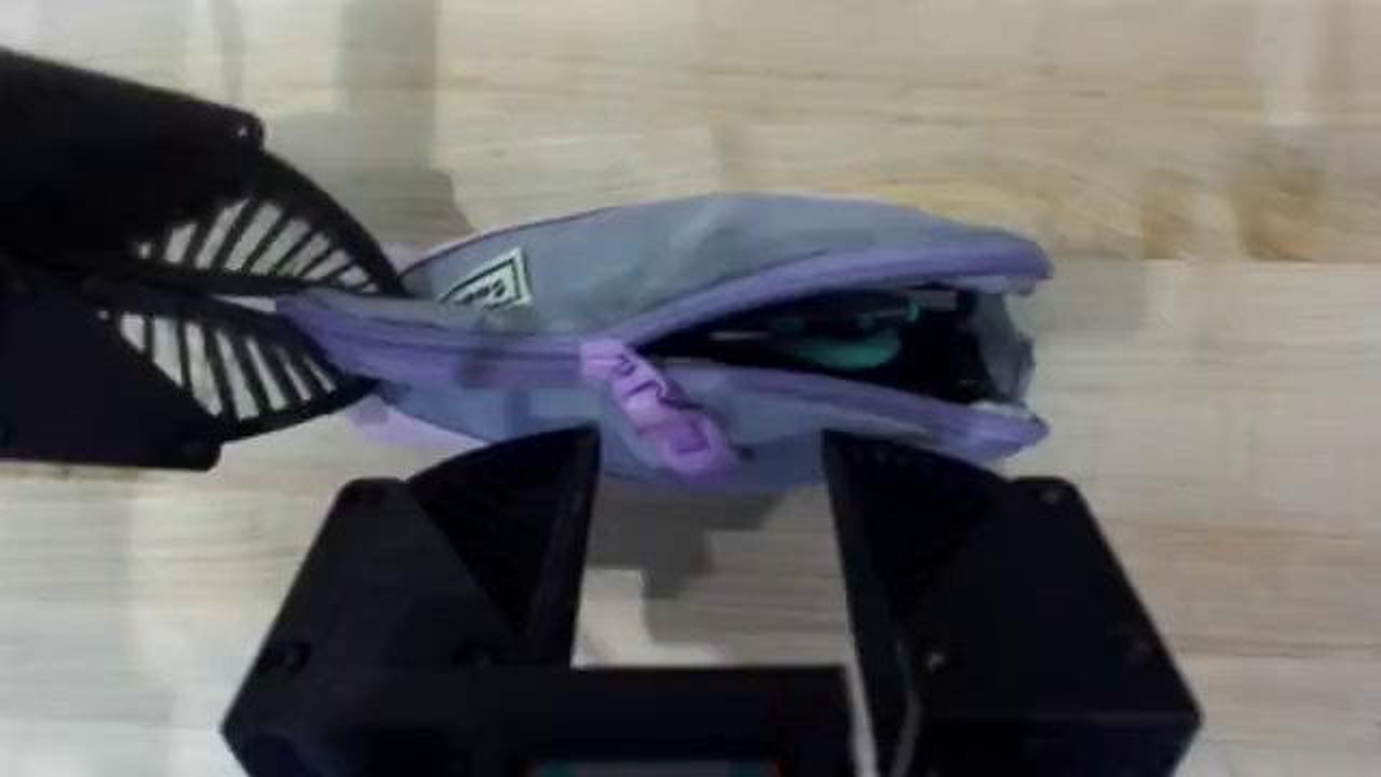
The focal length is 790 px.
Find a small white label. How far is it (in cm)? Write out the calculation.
Pixel: (497, 290)
Edge pixels: (446, 292), (526, 276)
Size in pixels = sqrt((526 - 446)^2 + (292 - 276)^2) = 82 px
Real size: about 2.5 cm
Depth = focal length * real size / size in pixels = 790 * 2.5 / 82 = 24.1 cm
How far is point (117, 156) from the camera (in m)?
0.17
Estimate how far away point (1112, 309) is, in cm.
27.6
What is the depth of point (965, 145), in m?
0.28
